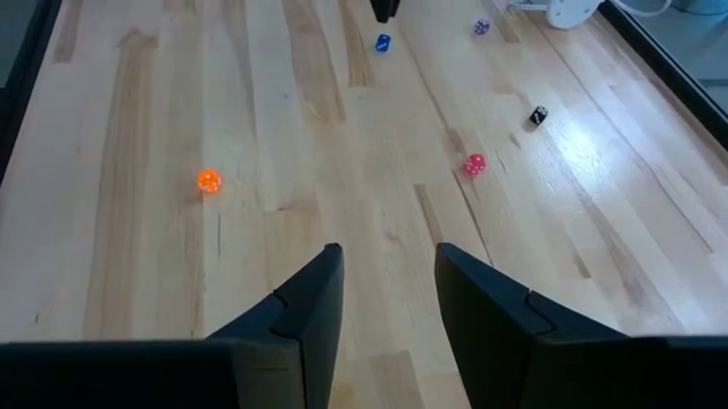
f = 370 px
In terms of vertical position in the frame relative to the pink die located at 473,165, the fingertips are further down.
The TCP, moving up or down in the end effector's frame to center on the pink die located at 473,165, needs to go 3.4 centimeters down.
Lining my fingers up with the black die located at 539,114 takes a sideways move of 18.1 centimeters to the right.
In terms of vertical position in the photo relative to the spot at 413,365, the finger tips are further up.
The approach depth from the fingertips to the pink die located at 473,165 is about 24.3 centimeters.
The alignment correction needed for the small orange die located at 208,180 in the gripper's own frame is 13.2 centimeters to the left and 3.0 centimeters down.
